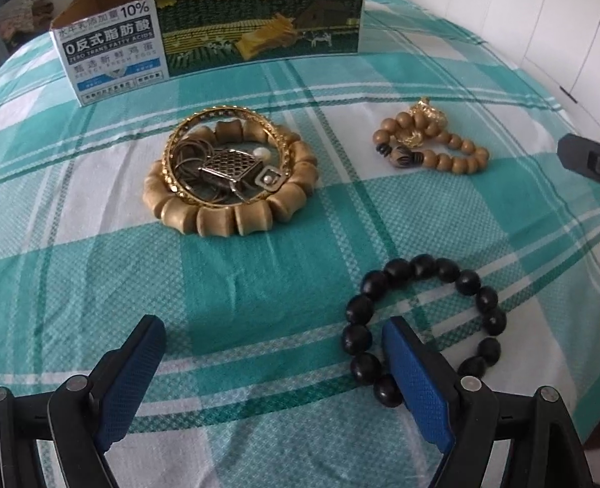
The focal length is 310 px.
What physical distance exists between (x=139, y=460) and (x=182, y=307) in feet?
0.222

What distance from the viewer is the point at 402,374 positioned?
9.5 cm

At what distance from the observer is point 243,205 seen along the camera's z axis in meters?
0.136

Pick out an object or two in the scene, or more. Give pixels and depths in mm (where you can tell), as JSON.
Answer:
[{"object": "black bead bracelet", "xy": [424, 329]}, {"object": "gold bangle", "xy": [194, 139]}, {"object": "chunky wooden bracelet", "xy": [230, 189]}, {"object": "open cardboard box", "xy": [214, 29], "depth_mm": 199}, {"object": "teal-and-white checked sheet", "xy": [74, 255], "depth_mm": 126}, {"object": "tan bead bracelet", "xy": [429, 145]}]

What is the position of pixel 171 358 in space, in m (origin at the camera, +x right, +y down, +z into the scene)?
(-0.050, 0.046, 0.108)

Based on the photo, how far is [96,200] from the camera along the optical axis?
0.147m

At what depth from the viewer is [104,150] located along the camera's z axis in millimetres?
170

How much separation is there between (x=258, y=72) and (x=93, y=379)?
24.8 cm

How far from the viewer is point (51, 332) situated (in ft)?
0.340

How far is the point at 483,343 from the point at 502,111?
24.9 cm

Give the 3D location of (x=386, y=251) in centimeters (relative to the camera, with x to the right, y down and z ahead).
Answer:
(4.2, 0.4, 14.4)

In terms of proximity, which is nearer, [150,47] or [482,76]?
[150,47]

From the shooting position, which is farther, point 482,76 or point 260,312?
point 482,76

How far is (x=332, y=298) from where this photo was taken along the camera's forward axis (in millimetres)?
129

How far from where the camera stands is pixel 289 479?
87mm

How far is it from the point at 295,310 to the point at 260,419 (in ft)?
0.152

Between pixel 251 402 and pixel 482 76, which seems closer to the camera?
pixel 251 402

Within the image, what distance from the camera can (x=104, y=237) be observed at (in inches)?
5.29
